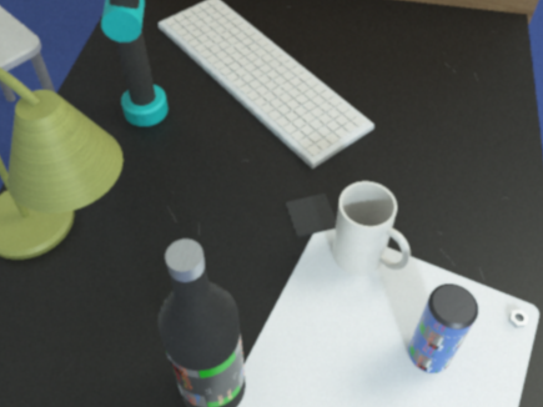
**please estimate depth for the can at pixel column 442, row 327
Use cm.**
64.6 cm

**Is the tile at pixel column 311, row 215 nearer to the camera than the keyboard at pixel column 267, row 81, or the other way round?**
the tile

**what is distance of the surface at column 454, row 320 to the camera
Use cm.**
64.0 cm

